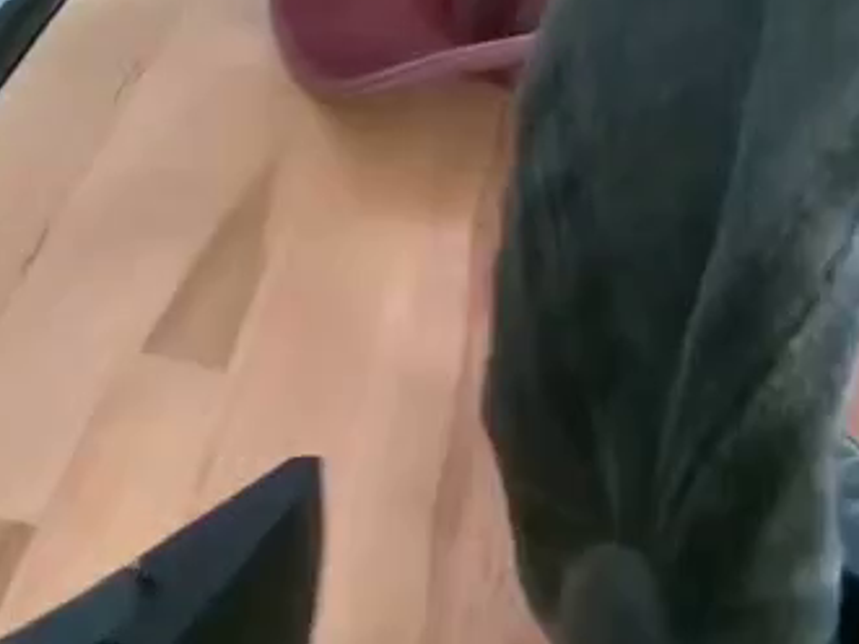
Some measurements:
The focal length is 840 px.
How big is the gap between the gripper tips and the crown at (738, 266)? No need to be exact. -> Approximately 2 in.
